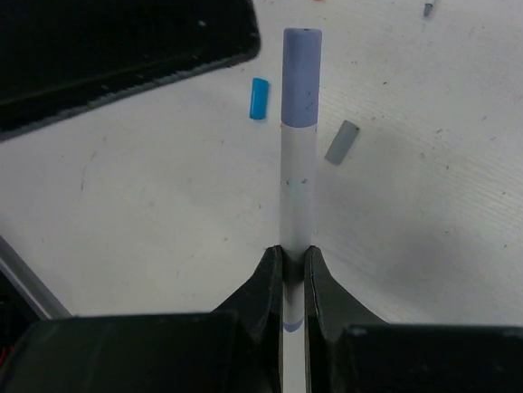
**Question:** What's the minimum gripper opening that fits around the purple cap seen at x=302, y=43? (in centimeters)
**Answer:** 1.2

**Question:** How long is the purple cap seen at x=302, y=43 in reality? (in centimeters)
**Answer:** 2.9

